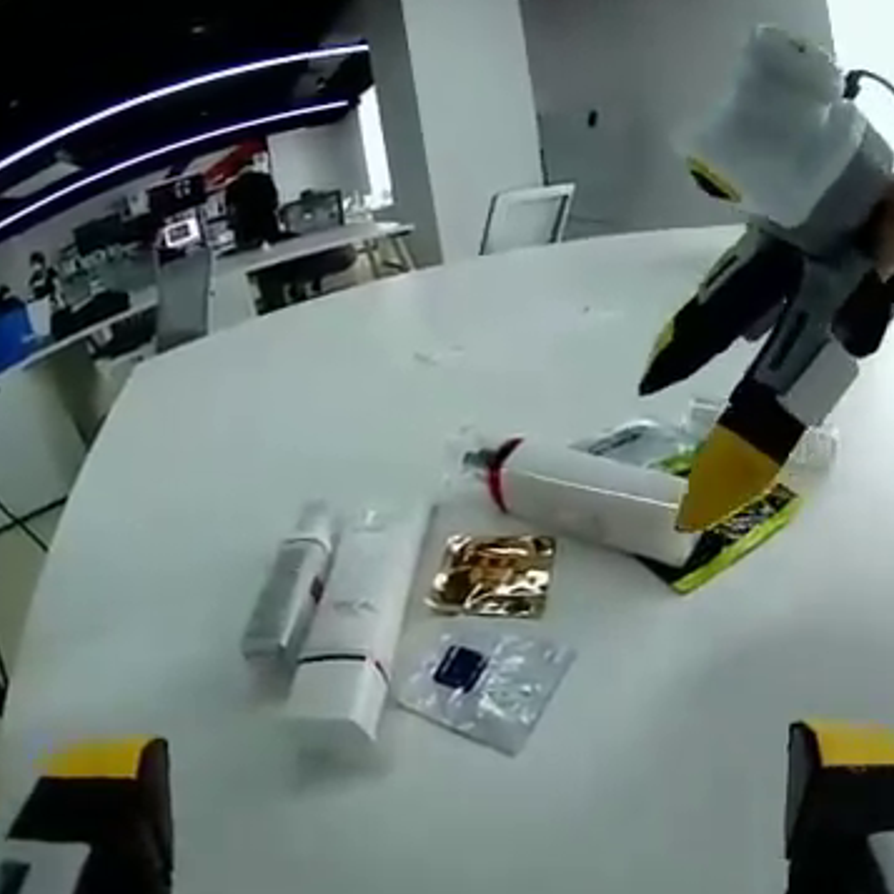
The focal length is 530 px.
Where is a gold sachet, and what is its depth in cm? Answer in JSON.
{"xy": [494, 574], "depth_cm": 29.4}
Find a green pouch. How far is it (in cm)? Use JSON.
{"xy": [750, 524], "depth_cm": 29.2}
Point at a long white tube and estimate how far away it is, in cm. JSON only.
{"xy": [349, 639], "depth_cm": 22.9}
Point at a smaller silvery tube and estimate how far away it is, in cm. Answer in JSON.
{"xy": [289, 587], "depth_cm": 26.6}
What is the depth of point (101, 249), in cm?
381.6
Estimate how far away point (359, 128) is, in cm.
484.4
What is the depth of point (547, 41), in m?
2.659
